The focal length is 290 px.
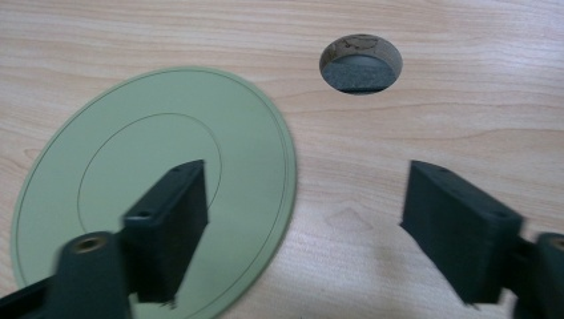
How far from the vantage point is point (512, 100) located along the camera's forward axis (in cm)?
15.3

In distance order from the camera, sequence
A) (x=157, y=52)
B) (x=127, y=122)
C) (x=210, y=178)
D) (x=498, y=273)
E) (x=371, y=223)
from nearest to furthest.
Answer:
(x=498, y=273) → (x=371, y=223) → (x=210, y=178) → (x=127, y=122) → (x=157, y=52)

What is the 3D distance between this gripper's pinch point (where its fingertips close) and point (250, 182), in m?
0.047

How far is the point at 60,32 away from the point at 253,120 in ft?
0.649

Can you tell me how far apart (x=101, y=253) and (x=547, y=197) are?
0.567ft

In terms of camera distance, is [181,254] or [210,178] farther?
[210,178]

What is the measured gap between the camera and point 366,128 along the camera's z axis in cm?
15.8

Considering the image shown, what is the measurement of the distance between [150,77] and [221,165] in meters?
0.091

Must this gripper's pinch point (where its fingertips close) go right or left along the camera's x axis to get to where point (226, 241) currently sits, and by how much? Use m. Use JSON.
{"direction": "left", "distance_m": 0.036}

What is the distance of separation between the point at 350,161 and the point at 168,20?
18.0cm

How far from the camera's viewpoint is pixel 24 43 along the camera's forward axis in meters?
0.238

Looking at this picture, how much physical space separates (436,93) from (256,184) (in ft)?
0.370

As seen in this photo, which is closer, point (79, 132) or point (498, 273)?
point (498, 273)

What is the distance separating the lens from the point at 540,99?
5.95 inches

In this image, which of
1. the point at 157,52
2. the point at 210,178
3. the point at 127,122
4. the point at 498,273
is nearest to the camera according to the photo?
the point at 498,273

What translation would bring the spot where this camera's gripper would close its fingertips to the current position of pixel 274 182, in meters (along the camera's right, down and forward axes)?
(-0.012, 0.006, 0.037)

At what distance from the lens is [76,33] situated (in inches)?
9.18

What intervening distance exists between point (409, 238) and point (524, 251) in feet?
0.230

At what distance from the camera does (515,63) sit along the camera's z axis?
0.163 meters

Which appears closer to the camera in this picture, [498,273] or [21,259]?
[498,273]

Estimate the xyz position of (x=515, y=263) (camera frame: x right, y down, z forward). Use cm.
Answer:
(5.2, 2.3, 6.3)

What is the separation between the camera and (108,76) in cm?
20.6

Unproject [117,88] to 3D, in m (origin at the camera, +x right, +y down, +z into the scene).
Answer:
(-0.113, -0.049, 0.198)

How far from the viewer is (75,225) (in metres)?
0.157

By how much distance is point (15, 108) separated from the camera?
20.5cm

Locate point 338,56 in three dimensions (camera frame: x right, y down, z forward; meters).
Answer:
(0.040, -0.072, 0.201)

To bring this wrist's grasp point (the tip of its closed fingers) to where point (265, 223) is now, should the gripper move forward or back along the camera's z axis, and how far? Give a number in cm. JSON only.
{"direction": "forward", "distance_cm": 2.8}
